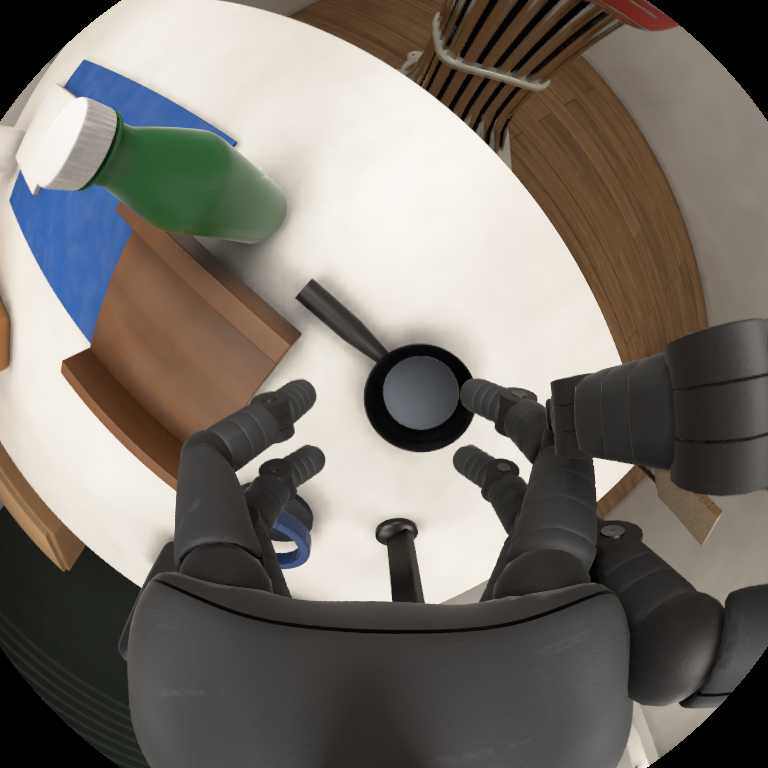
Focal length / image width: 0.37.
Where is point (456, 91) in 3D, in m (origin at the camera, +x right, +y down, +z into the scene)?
(0.164, -0.660, 0.369)

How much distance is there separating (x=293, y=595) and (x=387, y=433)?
0.472 m

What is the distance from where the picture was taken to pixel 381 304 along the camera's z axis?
9.49 inches

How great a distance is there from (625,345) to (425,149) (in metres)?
1.618

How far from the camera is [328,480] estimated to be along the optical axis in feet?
1.033

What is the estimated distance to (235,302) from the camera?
0.176m

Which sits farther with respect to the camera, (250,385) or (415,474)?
(415,474)

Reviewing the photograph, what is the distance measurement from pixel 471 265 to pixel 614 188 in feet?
4.886

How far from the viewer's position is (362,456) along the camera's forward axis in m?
0.303

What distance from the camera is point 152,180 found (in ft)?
0.204

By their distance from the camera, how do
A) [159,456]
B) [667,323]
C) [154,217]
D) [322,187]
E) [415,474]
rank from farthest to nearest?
1. [667,323]
2. [415,474]
3. [159,456]
4. [322,187]
5. [154,217]

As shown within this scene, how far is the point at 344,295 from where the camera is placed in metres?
0.236

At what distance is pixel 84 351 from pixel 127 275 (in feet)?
0.402

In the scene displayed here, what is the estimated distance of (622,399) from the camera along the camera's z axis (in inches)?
1.19

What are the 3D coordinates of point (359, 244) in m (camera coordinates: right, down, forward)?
(-0.021, -0.119, 0.219)

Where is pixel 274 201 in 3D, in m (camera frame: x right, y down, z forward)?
(-0.081, -0.134, 0.165)

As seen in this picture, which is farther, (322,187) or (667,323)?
(667,323)

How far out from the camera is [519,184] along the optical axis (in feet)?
0.653

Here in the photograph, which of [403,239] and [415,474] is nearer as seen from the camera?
[403,239]

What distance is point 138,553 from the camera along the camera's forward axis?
0.406 metres

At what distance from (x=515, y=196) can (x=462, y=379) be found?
0.186 metres

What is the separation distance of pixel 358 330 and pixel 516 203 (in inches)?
7.68

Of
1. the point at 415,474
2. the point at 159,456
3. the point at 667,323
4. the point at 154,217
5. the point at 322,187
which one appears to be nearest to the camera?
the point at 154,217
